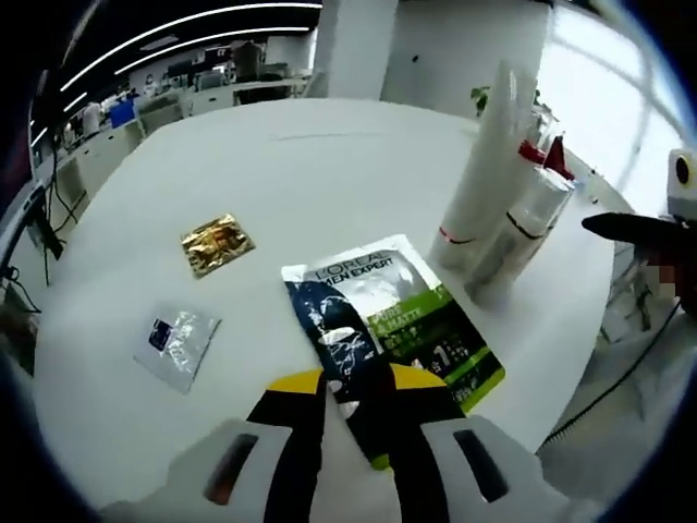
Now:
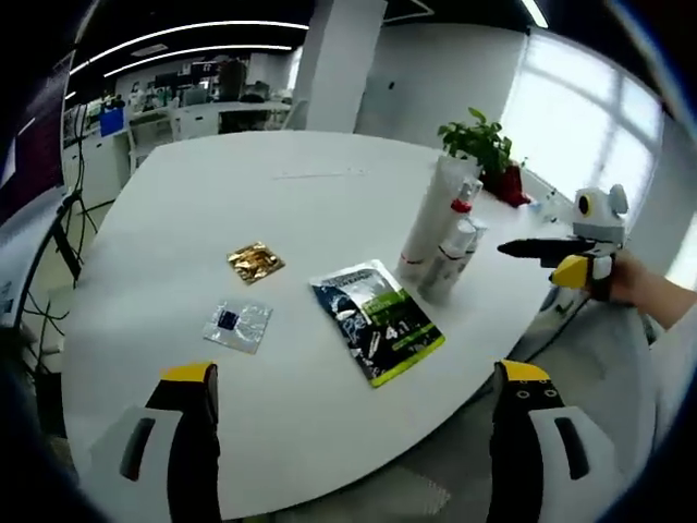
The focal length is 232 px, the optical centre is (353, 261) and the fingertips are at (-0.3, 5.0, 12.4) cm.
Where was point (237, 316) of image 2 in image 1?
[170, 329]
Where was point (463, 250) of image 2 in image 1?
[546, 222]
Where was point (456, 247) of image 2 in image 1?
[538, 217]
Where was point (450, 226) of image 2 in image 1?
[523, 182]
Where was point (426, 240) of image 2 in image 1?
[482, 206]
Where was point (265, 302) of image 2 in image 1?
[213, 308]
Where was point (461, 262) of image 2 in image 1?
[538, 242]
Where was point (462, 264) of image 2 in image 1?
[537, 246]
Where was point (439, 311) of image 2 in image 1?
[496, 323]
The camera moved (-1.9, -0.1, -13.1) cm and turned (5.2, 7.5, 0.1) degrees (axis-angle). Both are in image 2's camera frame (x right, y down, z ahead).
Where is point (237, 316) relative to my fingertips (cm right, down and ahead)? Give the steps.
Match in image 1: (170, 329)
Lens distortion: too large to triangulate
Estimated depth ≈ 23.9 cm
Right of the camera ≈ -13.5 cm
Down from the camera ≈ 6.4 cm
From the fingertips = (right, down, depth) - fingertips = (-13.5, 6.4, 23.9) - (-0.3, 5.0, 12.4) = (-13.2, 1.4, 11.5) cm
Would the fingertips close on that exact spot? no
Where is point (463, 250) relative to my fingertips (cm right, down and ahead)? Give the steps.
Match in image 1: (546, 222)
Lens distortion: too large to triangulate
Estimated depth ≈ 26.3 cm
Right of the camera ≈ 13.5 cm
Down from the camera ≈ -1.4 cm
From the fingertips = (right, down, depth) - fingertips = (13.5, -1.4, 26.3) - (-0.3, 5.0, 12.4) = (13.8, -6.4, 13.9) cm
Would the fingertips close on that exact spot? no
